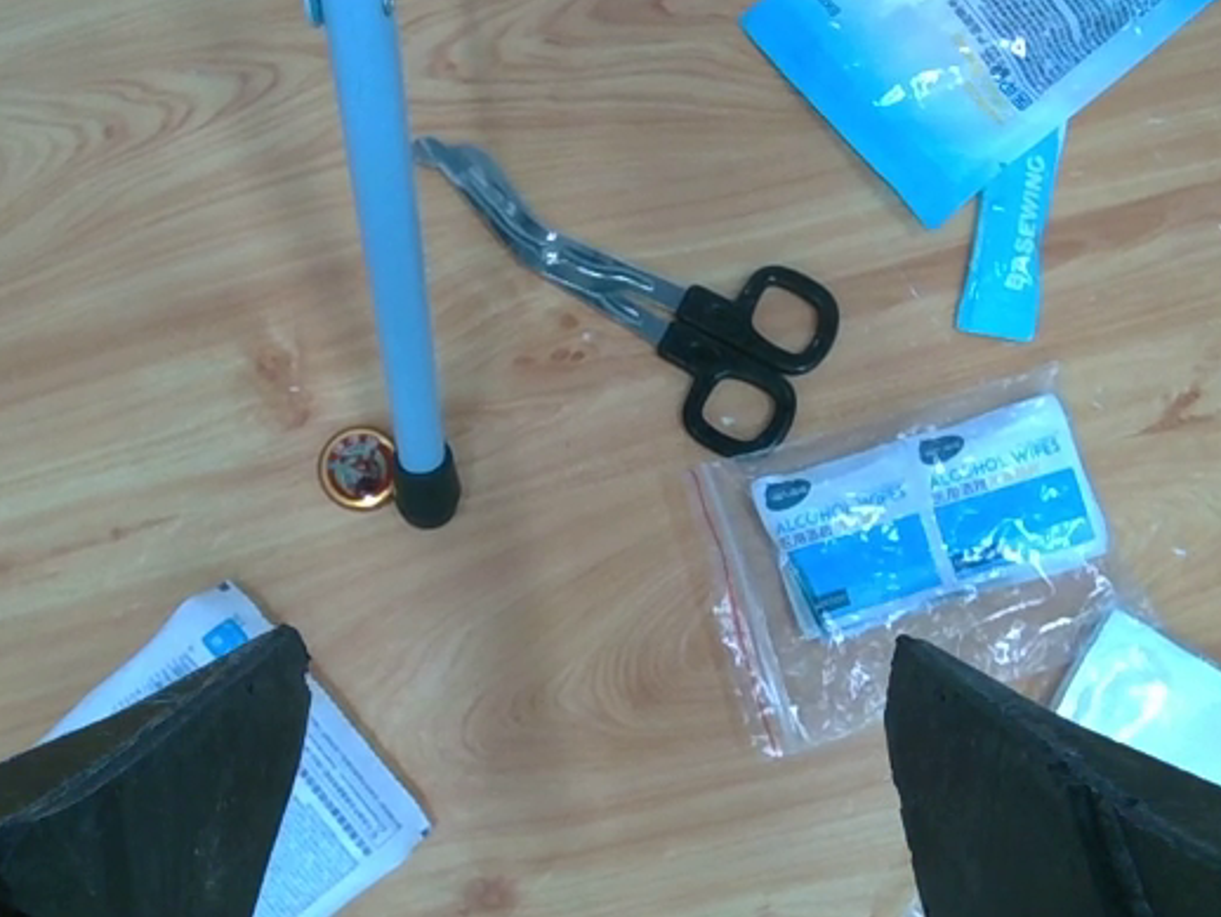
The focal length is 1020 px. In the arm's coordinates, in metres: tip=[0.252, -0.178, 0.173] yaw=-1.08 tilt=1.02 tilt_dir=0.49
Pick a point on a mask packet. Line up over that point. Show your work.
Mask packet: pixel (946, 57)
Spot straight below the gripper: (590, 664)
Error right in the picture ≈ 0.110 m
Error up in the picture ≈ 0.191 m
Picture right, in the arm's axes = (cos(yaw), sin(yaw)) = (cos(-1.08), sin(-1.08)) = (0.471, -0.882)
Picture up, in the arm's axes = (-sin(yaw), cos(yaw)) = (0.882, 0.471)
Move = error right * picture right + error up * picture up = 0.110 * (0.471, -0.882) + 0.191 * (0.882, 0.471) = (0.220, -0.007) m
New position = tip + move = (0.252, -0.178) + (0.220, -0.007) = (0.472, -0.185) m
Length of the move = sqrt(0.220^2 + (-0.007)^2) = 0.220 m
Lined up before the move (within 0.02 m)? 0.220 >= 0.02, so no
